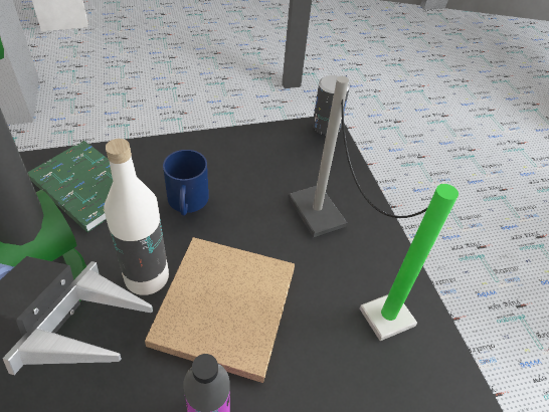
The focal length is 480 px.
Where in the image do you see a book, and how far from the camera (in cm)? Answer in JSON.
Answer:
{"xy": [76, 183], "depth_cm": 93.1}

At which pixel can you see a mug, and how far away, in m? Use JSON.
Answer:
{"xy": [186, 188], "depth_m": 0.876}

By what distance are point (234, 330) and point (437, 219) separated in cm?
34.8

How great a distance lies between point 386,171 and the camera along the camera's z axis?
2.065 metres

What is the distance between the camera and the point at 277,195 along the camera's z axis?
0.973m

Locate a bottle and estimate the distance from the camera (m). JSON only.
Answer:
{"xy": [134, 224], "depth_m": 0.668}

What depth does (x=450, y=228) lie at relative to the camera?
1.884 meters

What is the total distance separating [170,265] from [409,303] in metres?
0.411

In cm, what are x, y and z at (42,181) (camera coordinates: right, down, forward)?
(-45.7, -4.8, 92.8)

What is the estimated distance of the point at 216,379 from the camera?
580 mm

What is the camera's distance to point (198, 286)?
2.626 ft

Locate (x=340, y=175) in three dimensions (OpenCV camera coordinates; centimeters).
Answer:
(13.7, -6.5, 102.2)

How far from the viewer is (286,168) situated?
3.364 feet

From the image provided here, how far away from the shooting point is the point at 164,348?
0.734 m

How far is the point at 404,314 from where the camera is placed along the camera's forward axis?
0.804 meters

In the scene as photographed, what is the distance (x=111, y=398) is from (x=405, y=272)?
45.5 cm

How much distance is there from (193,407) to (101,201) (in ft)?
1.510
